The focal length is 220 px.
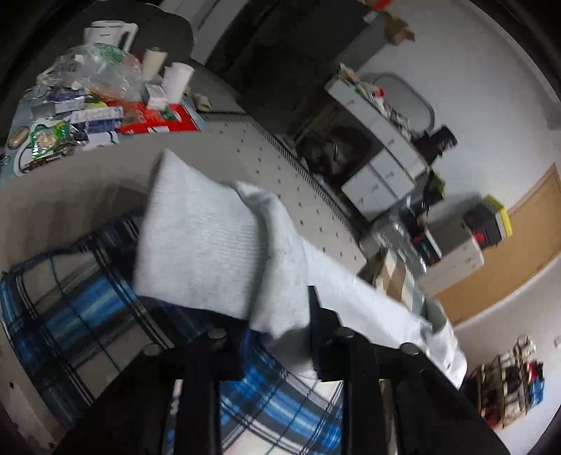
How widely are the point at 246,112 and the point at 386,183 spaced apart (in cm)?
117.9

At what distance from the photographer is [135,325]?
4.94 inches

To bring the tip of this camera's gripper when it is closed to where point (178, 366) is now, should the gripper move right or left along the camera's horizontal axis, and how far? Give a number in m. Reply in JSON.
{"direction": "left", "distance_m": 0.034}

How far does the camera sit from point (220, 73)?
1500 millimetres

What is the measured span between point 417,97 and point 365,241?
123.6cm

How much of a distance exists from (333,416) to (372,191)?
1.389 metres

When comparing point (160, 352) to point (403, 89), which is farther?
point (403, 89)

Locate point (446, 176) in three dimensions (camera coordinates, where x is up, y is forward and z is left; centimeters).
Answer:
(51.0, 133.0, -135.0)

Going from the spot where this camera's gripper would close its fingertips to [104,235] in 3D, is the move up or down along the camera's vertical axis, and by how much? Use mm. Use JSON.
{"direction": "up", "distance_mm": 39}

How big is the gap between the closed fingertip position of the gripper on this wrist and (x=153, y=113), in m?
0.430

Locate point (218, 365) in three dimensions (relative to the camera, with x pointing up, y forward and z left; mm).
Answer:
(-42, 62, 21)

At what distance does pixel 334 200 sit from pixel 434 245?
73.9cm

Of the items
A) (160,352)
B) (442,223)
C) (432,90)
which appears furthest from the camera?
(442,223)

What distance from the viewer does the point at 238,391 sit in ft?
0.467

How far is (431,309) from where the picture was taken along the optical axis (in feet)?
1.636

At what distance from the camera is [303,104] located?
4.287 feet

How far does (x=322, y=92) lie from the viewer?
1271 mm

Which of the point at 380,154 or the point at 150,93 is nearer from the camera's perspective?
the point at 150,93

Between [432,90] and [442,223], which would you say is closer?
[432,90]

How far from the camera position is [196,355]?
0.061 m

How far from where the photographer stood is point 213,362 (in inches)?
2.41

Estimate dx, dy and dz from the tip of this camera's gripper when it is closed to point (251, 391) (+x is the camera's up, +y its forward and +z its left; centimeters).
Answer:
(-9.2, 1.8, 2.4)

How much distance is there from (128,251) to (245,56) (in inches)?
76.60

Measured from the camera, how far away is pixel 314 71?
1134mm

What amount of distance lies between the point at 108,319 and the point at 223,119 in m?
1.403

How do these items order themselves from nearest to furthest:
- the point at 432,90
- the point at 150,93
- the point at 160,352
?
the point at 160,352 → the point at 150,93 → the point at 432,90

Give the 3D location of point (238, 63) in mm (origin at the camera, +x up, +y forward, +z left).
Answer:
(1511, 1377, 356)
